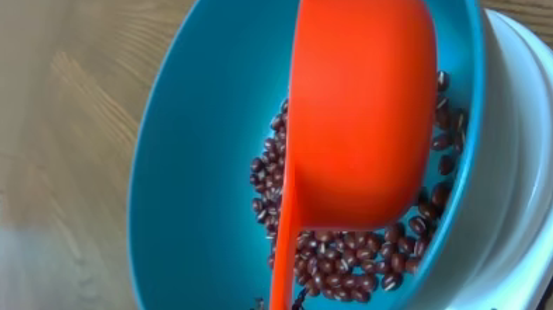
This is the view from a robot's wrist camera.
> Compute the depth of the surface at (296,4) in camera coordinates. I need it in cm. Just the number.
20.8
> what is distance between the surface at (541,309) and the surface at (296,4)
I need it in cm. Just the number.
16.1
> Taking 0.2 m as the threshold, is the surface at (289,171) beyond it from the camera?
No
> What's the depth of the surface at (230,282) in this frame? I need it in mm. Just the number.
204
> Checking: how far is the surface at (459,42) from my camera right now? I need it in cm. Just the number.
16.7
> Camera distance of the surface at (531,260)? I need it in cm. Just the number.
15.2
